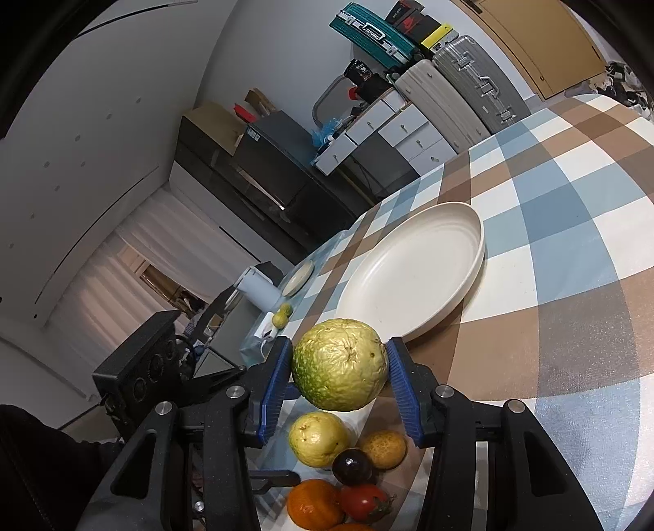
**Question:** What's the distance to the spot at [164, 219] from the camera position? Measure in meters. Leave out the unit.
**Answer:** 2.89

**Question:** Which is nearer to the camera, would you say: the green guava at [340, 364] or the spot at [202, 245]?
**Answer:** green guava at [340, 364]

**Question:** is the spot at [245, 233] closer than 6 m to the camera
Answer yes or no.
**Answer:** yes

**Question:** Please estimate how far the spot at [245, 233] lies from the green guava at [340, 364]. Measure in meters. Leave out the unit.
**Answer:** 3.39

**Question:** Judging from the image, how far is the spot at [430, 75] from the spot at [202, 245]? Measure in meters. Leave out the unit.
**Answer:** 3.35

**Question:** So which is further, the spot at [362, 413] or the spot at [430, 75]?
**Answer:** spot at [430, 75]

**Question:** Camera distance of the spot at [234, 334]? Measure in meters. Leave out the unit.
**Answer:** 1.29

**Question:** camera to the spot at [213, 226] distance pls
Measure in meters. Leave out the unit.
**Answer:** 3.31

